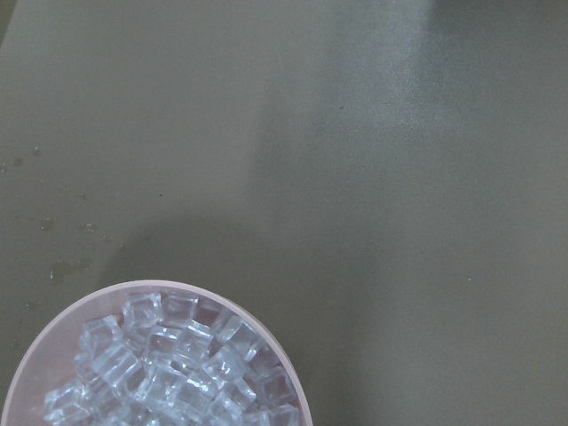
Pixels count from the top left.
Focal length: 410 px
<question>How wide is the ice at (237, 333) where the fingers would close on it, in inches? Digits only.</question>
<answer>1.1</answer>
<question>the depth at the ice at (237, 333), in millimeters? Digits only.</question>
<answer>259</answer>
